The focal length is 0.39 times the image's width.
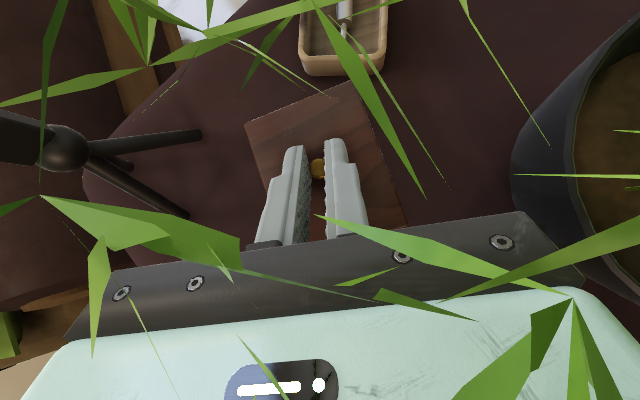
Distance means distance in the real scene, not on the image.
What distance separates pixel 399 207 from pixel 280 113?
0.092m

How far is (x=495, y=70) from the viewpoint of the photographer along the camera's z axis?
0.218m

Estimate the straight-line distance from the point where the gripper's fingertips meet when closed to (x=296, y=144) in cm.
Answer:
2.0

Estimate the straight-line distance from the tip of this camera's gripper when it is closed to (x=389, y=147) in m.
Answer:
0.100

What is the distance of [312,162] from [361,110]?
0.044 metres

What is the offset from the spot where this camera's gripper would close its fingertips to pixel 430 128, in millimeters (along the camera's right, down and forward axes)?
(94, -36, 72)

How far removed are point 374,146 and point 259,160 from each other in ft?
0.231

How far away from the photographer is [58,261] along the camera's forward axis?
372mm

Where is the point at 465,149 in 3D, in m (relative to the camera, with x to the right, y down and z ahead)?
(0.120, -0.042, 0.218)

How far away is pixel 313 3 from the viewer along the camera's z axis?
1.54 inches

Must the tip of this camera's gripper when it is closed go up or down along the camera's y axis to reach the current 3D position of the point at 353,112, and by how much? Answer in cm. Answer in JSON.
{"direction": "up", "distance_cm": 2.8}

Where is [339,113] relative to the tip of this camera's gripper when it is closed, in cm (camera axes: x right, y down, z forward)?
(1.3, -2.8, 0.8)

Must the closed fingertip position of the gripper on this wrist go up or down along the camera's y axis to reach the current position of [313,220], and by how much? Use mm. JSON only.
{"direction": "down", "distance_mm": 36}

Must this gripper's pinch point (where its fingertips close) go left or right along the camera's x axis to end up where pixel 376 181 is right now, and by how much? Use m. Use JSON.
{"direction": "right", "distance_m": 0.034}

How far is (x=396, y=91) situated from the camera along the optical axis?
0.229 metres

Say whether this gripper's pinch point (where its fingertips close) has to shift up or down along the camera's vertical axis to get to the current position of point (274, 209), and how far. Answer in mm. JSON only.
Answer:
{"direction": "down", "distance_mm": 28}

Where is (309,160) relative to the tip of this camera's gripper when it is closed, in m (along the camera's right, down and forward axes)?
(-0.005, 0.000, 0.009)

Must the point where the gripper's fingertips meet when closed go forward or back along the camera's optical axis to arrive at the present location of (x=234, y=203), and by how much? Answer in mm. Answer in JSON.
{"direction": "forward", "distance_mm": 94}

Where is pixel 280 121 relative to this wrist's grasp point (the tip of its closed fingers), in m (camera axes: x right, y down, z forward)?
(-0.023, -0.025, 0.013)

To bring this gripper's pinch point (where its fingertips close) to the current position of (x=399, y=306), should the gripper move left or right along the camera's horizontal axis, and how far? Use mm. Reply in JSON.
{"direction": "right", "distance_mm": 16}
